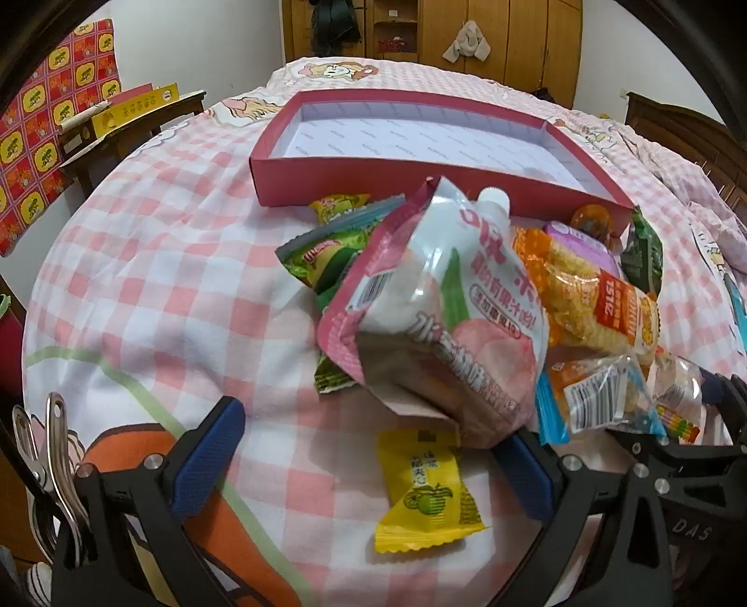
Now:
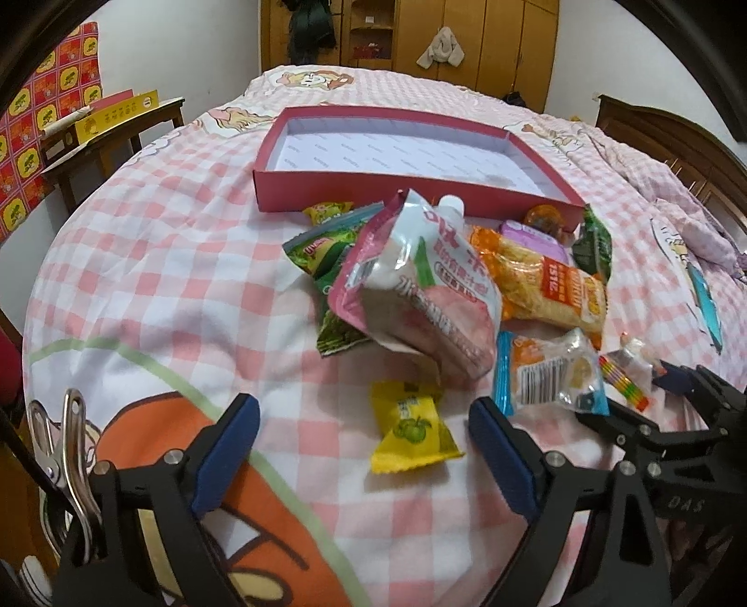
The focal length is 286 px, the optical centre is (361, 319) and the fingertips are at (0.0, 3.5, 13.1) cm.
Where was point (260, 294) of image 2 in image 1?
[252, 312]
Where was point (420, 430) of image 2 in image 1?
[438, 501]
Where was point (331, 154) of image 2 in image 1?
[348, 141]
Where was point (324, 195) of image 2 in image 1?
[334, 186]
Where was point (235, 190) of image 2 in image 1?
[236, 181]
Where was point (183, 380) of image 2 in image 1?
[165, 411]
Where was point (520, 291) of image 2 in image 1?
[571, 313]
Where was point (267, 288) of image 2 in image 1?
[261, 305]
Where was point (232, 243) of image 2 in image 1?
[226, 245]
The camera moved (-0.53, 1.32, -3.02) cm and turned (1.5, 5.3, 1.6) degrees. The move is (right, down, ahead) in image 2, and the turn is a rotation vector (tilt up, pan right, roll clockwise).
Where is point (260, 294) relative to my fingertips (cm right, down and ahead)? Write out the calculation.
In image 1: (252, 312)
Lens distortion: small
Corrected for the turn = (252, 312) rotated by (-1.5, -5.3, -1.6) degrees = (220, 323)
Shift in x = 220 - 260 = -40 px
Pixels from centre = 220 - 361 = -141 px
Depth = (focal length * move right - pixels from centre * move ahead) / shift = (286 * (-0.53) - (-141) * (-3.02)) / (-40) = (-151.58 - 425.82) / (-40) = -577.4 / (-40) = 14.4 cm
Right of the camera ~ -5.3 cm
Down from the camera ~ -1.3 cm
From the fingertips = (right, down, depth) - fingertips = (-5.3, -1.3, 14.4) - (0.0, 3.5, 13.1) = (-5.3, -4.8, 1.3) cm
Would closing now pinch that exact spot? no
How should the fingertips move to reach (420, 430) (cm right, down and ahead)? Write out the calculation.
In image 1: (438, 501)
Lens distortion: too large to triangulate
Depth ~ 9.8 cm
Right of the camera ~ 2.2 cm
Down from the camera ~ 4.1 cm
From the fingertips = (right, down, depth) - fingertips = (2.2, 4.1, 9.8) - (0.0, 3.5, 13.1) = (2.2, 0.6, -3.3) cm
Would closing now pinch that exact spot? maybe
